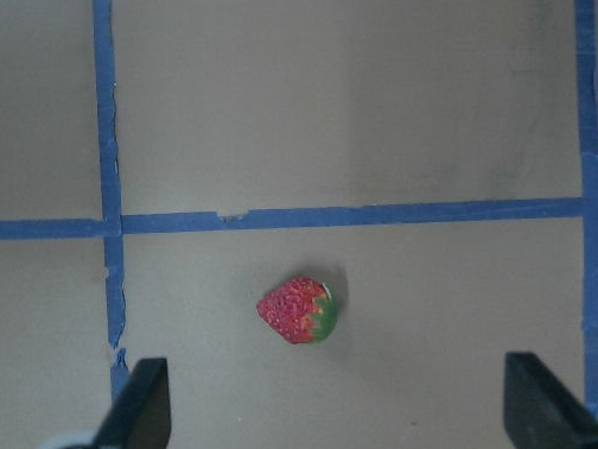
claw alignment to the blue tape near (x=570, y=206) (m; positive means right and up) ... [+0.13, +0.03]
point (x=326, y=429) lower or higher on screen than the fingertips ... lower
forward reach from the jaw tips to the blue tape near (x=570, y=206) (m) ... 0.12
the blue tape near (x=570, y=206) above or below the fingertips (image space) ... above
